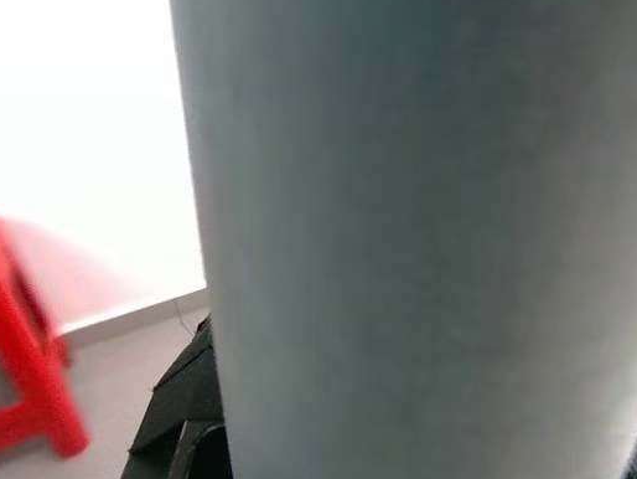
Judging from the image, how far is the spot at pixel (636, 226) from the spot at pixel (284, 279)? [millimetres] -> 33 millimetres
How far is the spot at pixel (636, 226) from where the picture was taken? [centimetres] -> 4.5 centimetres
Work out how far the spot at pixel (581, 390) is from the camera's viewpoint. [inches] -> 2.0 inches
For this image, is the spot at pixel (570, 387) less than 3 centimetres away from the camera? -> nope
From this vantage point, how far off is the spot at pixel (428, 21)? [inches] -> 1.6 inches
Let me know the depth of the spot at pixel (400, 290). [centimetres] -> 4.8 centimetres
